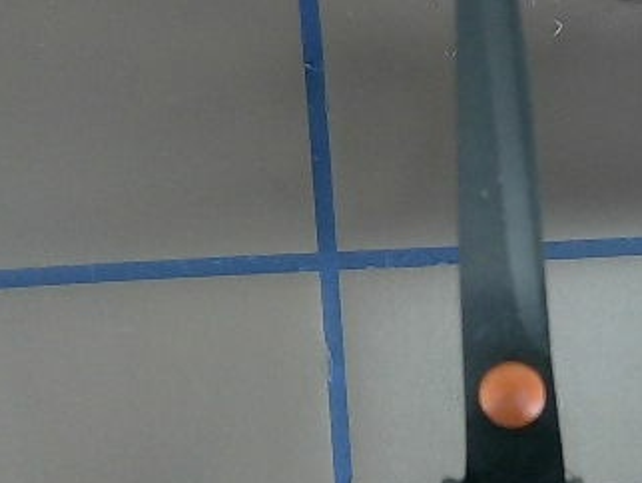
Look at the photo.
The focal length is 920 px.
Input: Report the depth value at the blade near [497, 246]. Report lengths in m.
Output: 0.142 m or so.
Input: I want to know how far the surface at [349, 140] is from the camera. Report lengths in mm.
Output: Roughly 480 mm.
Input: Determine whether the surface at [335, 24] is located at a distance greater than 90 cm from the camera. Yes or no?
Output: no
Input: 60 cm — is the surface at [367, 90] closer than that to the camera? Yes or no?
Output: yes
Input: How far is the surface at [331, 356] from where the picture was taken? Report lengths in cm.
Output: Approximately 49.2 cm.
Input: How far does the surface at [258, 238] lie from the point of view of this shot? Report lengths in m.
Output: Roughly 0.488 m.
